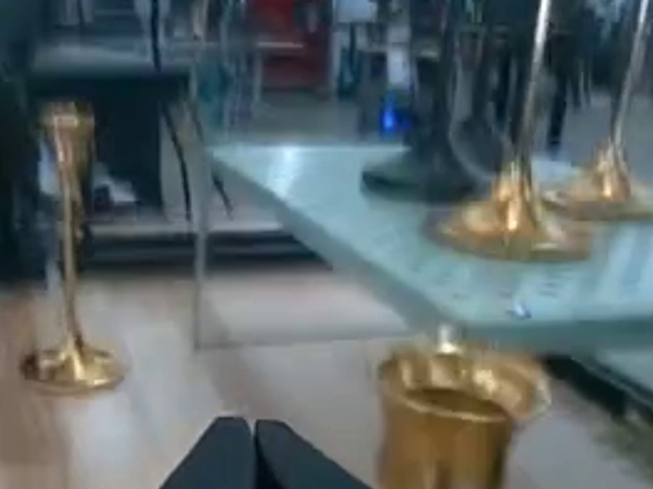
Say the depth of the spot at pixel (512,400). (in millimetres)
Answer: Maybe 156 millimetres.
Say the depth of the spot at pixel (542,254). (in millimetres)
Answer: Maybe 324 millimetres.
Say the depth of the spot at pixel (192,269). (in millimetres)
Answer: Maybe 697 millimetres.
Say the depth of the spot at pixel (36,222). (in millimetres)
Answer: Maybe 659 millimetres.
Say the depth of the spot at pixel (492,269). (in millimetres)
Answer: Maybe 304 millimetres.
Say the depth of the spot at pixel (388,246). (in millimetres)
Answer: Maybe 318 millimetres.
